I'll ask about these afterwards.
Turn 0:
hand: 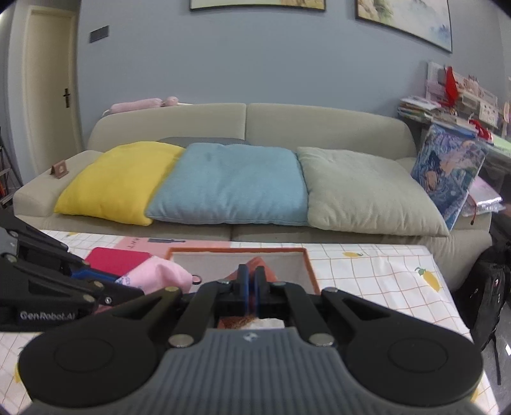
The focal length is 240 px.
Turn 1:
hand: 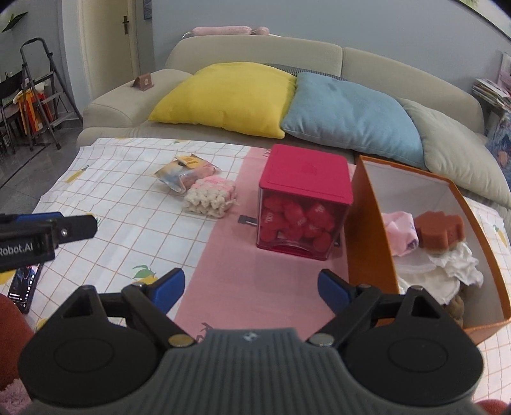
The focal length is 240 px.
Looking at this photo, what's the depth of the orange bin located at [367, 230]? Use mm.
290mm
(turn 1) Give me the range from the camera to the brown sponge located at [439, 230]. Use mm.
268mm
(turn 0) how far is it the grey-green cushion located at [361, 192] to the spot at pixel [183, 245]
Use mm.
468mm
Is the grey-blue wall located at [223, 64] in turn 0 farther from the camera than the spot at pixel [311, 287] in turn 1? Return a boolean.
true
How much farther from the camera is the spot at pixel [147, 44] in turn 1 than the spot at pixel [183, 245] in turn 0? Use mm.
1536mm
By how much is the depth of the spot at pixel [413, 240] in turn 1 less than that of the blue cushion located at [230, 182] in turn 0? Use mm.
341mm
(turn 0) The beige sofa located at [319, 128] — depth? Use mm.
1148mm
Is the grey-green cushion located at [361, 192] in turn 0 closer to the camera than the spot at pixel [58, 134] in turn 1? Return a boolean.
true
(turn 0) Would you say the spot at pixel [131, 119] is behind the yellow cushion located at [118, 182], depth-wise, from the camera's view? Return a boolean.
true
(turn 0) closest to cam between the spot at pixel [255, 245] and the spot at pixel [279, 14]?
the spot at pixel [255, 245]
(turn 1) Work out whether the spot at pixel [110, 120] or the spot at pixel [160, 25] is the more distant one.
the spot at pixel [160, 25]
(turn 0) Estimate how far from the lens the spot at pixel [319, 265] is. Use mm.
491mm
